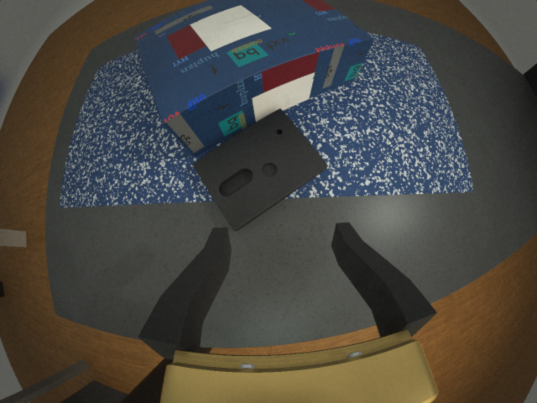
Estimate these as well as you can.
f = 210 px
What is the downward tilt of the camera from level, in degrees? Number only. 81
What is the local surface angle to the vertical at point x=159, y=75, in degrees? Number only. 90
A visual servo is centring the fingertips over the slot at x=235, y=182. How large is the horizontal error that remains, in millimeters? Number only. 68
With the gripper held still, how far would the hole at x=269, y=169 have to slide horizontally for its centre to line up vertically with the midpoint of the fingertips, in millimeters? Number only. 66
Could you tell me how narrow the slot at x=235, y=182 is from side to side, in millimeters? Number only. 17
